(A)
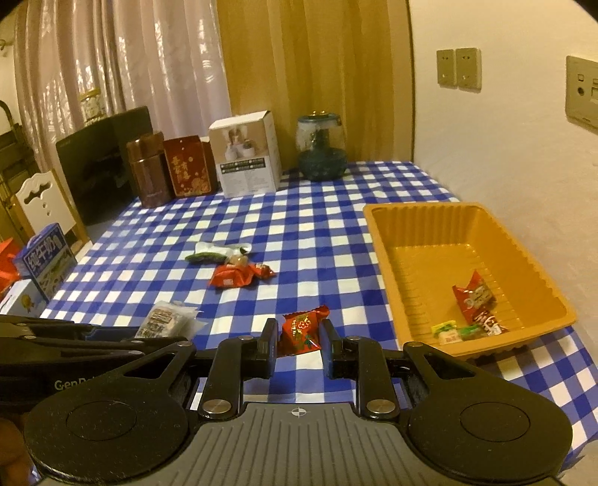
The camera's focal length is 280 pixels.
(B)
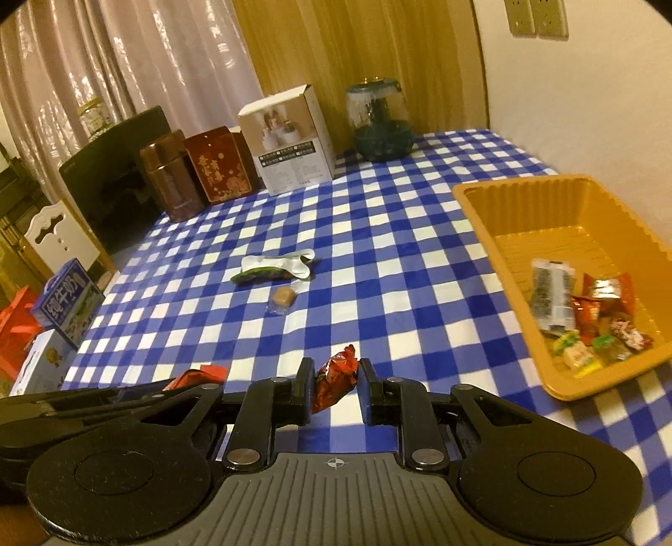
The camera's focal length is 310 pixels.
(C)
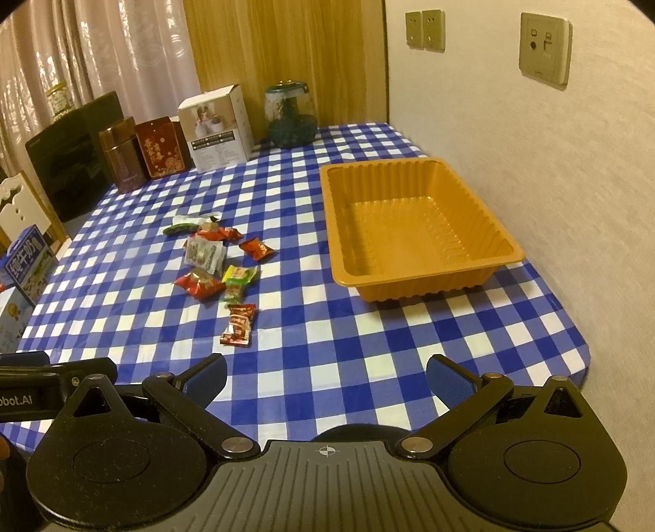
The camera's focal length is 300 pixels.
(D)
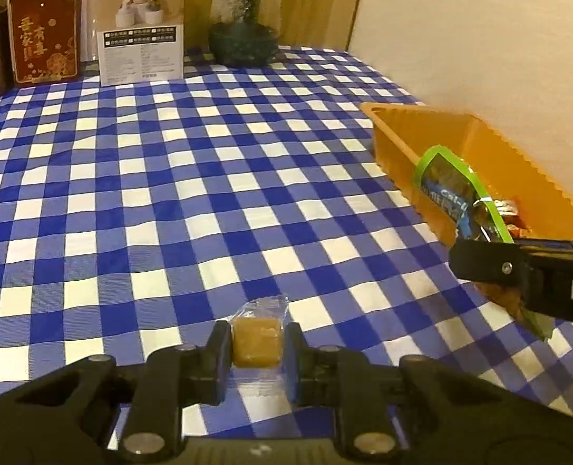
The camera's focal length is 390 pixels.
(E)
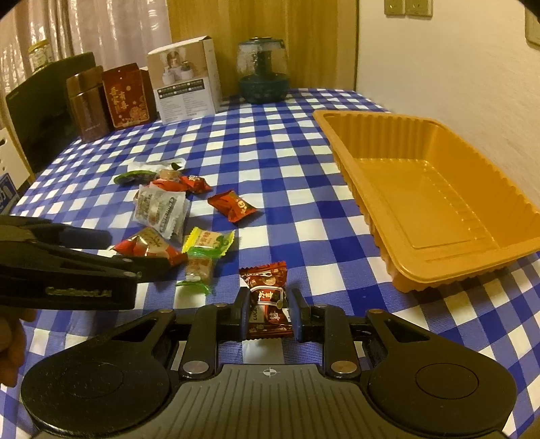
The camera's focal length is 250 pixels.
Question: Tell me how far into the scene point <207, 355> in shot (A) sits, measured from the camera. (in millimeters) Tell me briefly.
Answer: Roughly 86 mm from the viewpoint.

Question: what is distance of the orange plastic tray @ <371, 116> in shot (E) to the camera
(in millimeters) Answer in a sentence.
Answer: The orange plastic tray @ <371, 116> in shot (E) sits about 299 mm away.

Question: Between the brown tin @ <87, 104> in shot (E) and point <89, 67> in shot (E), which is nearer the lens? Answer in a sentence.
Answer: That's the brown tin @ <87, 104> in shot (E).

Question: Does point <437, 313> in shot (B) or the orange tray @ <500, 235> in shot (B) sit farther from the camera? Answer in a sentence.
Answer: It's the orange tray @ <500, 235> in shot (B).

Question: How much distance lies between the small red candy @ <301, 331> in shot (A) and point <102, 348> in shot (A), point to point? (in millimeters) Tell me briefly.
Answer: Looks like 98 mm.

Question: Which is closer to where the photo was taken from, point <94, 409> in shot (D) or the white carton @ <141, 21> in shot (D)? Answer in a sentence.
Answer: The nearer one is point <94, 409> in shot (D).

